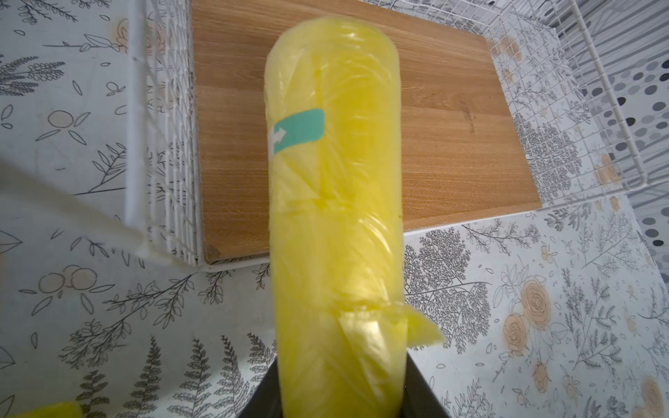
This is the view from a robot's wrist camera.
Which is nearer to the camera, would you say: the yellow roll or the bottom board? yellow roll
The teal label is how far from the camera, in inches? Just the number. 3.0
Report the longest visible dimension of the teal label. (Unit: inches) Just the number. 0.8
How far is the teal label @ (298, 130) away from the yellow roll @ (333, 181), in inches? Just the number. 0.8
